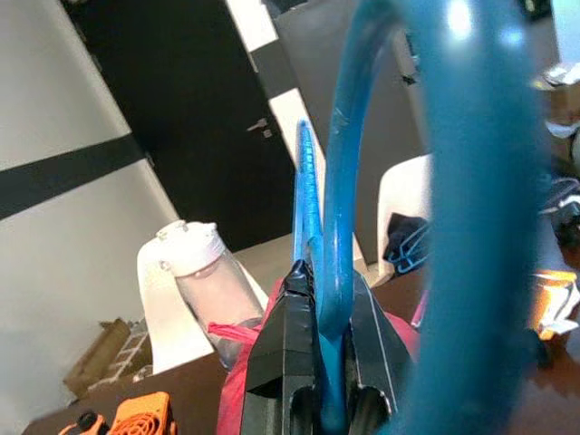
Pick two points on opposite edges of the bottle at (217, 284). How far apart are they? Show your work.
Real size: about 7.2 cm
Opposite edges: (187, 304), (241, 270)
Apparent size = sqrt((241 - 187)^2 + (304 - 270)^2) = 64 px
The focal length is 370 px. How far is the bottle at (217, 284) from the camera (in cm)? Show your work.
Depth = focal length * real size / apparent size = 370 * 7.2 / 64 = 41.6 cm
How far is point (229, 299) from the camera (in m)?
0.41
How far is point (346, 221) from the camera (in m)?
0.07
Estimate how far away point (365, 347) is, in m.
0.07
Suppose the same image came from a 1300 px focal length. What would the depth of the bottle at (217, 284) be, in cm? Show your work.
Depth = focal length * real size / apparent size = 1300 * 7.2 / 64 = 146.2 cm
